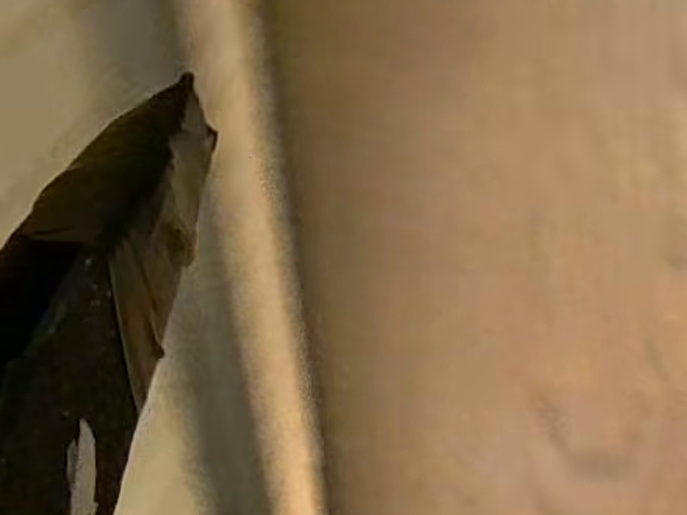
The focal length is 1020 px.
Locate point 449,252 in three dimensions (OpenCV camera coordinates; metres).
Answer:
(0.055, -0.003, 0.512)

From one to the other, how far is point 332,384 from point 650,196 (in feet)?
0.704

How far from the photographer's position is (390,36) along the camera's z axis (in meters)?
0.449

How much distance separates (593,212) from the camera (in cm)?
47.8

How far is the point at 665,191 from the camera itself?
1.514ft

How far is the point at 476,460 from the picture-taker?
594 mm

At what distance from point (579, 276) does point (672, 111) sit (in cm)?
10.2

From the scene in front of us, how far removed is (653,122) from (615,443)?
0.205 metres

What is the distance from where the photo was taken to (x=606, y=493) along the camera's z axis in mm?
588

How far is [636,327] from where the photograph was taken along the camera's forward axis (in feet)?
1.682

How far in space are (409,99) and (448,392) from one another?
180 mm

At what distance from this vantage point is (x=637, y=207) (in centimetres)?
47.0

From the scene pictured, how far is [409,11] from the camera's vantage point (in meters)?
0.440

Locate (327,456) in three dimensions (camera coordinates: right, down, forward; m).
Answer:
(-0.007, 0.116, 0.621)

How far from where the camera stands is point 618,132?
0.450 meters

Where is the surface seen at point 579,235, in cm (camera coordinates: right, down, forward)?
(11.6, -1.1, 48.7)
